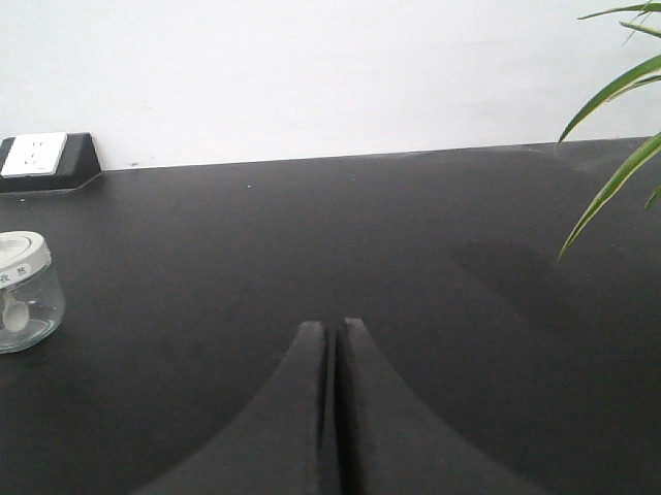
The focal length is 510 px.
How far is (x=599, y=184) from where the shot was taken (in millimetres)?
671

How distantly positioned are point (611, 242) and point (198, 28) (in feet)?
2.094

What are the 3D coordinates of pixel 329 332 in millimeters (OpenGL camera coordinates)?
(2, -83, -412)

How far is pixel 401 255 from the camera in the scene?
1.723 ft

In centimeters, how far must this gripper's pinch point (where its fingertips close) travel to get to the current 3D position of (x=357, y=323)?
30.6

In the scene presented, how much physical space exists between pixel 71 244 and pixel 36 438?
32.6 cm

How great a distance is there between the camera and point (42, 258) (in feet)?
1.363

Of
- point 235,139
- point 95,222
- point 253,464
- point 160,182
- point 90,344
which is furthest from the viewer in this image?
point 235,139

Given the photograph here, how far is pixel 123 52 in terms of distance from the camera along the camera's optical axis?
2.626 ft

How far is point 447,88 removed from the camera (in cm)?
81.6

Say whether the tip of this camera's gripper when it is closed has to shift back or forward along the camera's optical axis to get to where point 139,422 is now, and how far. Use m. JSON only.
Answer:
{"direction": "forward", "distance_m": 0.220}

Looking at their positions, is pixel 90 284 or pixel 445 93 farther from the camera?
pixel 445 93

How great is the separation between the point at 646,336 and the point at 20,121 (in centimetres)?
92.4

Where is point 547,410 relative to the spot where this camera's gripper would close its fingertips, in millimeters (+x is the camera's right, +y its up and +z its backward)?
(138, -84, -202)

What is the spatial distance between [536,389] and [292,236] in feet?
1.046

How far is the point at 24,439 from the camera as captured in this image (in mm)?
333

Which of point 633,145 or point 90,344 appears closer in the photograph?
point 90,344

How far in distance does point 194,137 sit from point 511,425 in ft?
2.285

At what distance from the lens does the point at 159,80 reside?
2.685 ft

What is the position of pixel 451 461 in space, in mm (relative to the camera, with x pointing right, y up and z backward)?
(16, -30, -66)

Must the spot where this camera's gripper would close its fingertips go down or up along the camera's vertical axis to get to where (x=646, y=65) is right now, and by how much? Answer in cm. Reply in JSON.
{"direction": "up", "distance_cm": 15.5}

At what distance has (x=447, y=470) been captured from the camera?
64mm

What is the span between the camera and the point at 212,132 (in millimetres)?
853

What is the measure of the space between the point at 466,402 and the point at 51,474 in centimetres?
26.0

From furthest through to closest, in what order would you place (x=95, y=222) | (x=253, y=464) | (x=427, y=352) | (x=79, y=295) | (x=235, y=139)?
1. (x=235, y=139)
2. (x=95, y=222)
3. (x=79, y=295)
4. (x=427, y=352)
5. (x=253, y=464)

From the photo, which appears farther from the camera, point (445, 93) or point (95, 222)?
point (445, 93)

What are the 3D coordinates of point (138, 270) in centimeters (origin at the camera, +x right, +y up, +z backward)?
(-19.9, -4.3, -53.9)
